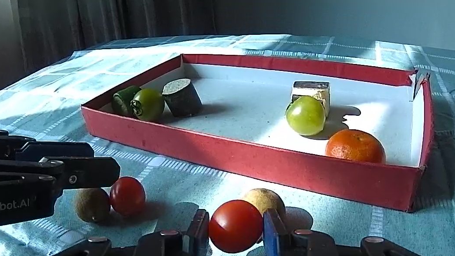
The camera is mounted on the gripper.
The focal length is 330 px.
- Sorting the red tomato at 237,221 and the green tomato at 305,115 by pixel row counted from the top, smallest first, which ends up first in the list: the red tomato at 237,221 or the green tomato at 305,115?
A) the green tomato B) the red tomato
- A)
- If each object's y is its pixel distance from the top edge of the image, which is farther from zero, the tan fruit at 92,203 or the green tomato at 305,115?
A) the green tomato B) the tan fruit
- B)
- Is the tan fruit at 92,203 closer to the image's left edge than to its right edge?
A) no B) yes
- B)
- Which side of the tan fruit at 92,203 needs a block so the red tomato at 237,221 can't slide sideways into it, left or right, from the camera's view?
A) right B) left
- A)
- Flicking between left and right images of a stereo camera here, which would appear to jump less: the red tomato at 237,221 or the green tomato at 305,115?
A) the red tomato B) the green tomato
- B)
